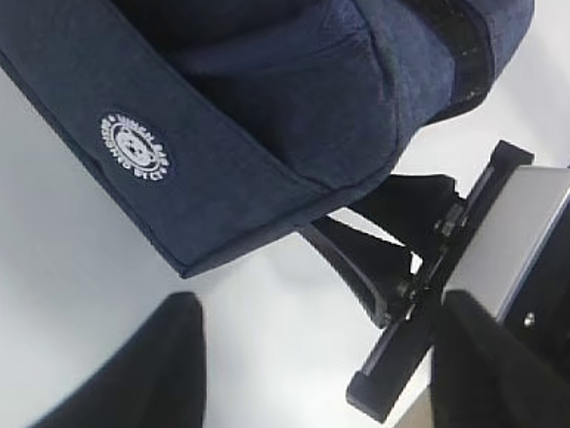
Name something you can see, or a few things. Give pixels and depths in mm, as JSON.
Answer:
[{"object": "bag", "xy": [204, 14], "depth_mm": 245}]

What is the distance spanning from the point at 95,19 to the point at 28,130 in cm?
11.0

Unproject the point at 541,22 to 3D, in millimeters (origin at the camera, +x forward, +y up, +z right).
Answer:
(598, 161, 216)

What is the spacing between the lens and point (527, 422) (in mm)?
81

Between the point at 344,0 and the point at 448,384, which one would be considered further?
the point at 344,0

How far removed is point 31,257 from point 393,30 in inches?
8.27

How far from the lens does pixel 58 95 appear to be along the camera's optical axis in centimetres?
32.0

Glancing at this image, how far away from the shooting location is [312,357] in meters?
0.425

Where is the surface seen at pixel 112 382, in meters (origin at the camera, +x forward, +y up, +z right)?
(0.090, -0.020, -0.021)

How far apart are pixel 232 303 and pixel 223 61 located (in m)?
0.183

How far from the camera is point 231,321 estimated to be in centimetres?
39.8

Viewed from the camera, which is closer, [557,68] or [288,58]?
[288,58]

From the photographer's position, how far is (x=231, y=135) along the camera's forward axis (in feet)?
0.897

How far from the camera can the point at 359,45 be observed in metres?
0.217

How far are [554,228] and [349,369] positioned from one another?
0.211 m

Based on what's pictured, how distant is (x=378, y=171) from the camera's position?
256mm

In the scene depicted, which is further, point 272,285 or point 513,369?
point 272,285

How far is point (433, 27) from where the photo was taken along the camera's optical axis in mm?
259
